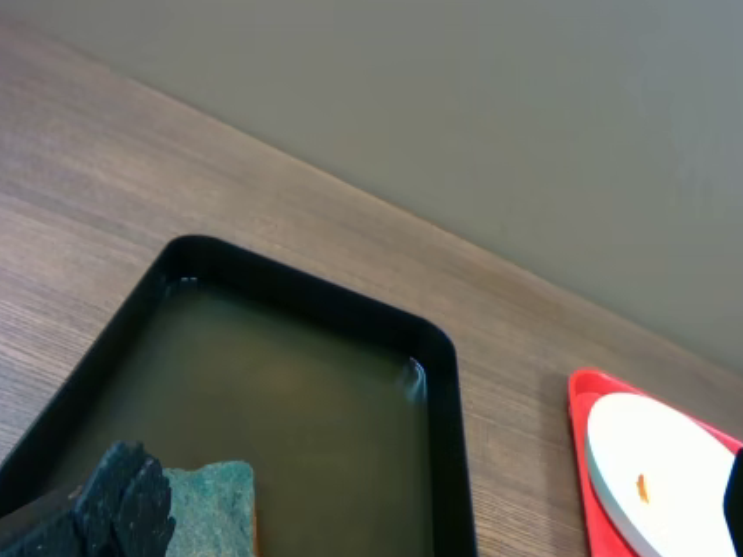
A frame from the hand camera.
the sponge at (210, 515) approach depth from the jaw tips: 0.083 m
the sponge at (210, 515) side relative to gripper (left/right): left
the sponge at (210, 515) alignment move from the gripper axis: left: 0.089 m, down: 0.103 m
